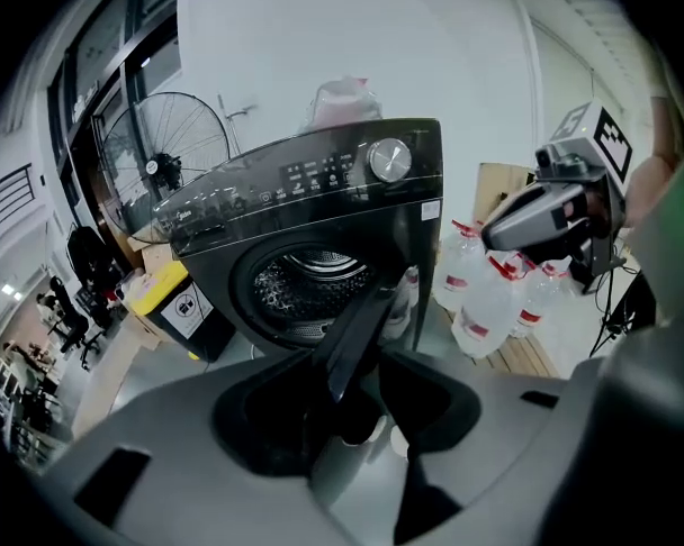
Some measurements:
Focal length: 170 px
I need to know: is the point at x=437, y=312 nearer the camera than the point at x=200, y=271 is? (Y/N) N
Give the depth of the point at x=456, y=294 relative to the camera. In m, please. Number only. 0.857
Measure the point at x=200, y=271 to the point at x=325, y=208, straight line. In m, please. Number only. 0.340
How far does the camera sit from the point at x=317, y=223 in m? Number only. 0.282
What's the depth to the point at x=273, y=157 in m? Number only. 0.215
What is the range offset of the point at x=477, y=298 behind the point at x=325, y=208 in m? Number only. 0.346
